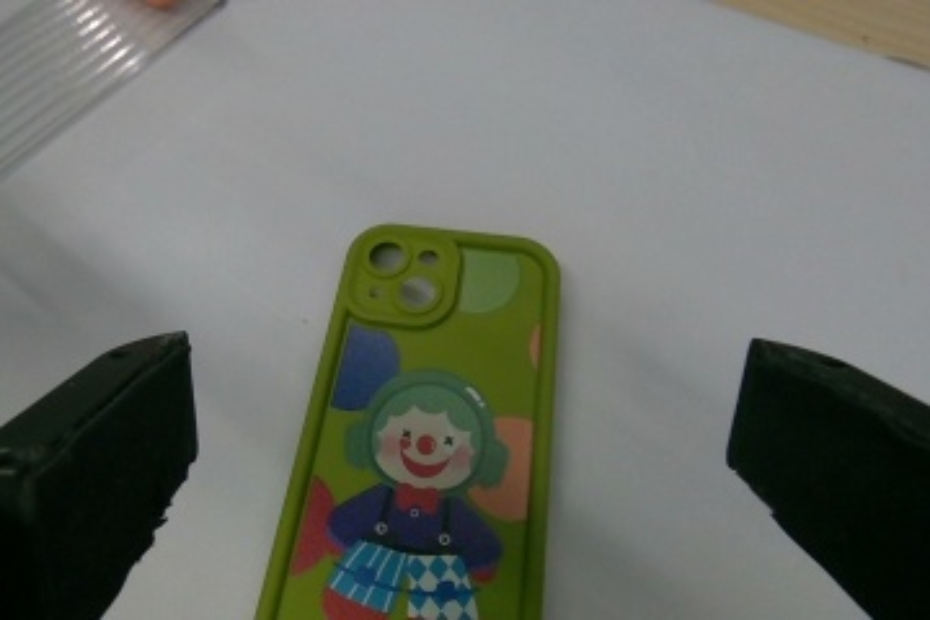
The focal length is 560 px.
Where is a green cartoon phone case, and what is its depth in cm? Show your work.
Location: (412, 536)
Edges: (306, 421), (548, 434)
Size in the image = √((548 - 306)² + (434 - 421)²) = 242 px
Actual size ≈ 7.4 cm
Depth = focal length × actual size / size in the image = 560 × 7.4 / 242 = 17.1 cm
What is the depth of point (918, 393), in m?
0.172
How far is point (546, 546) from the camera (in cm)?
15.4
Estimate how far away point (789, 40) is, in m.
0.249
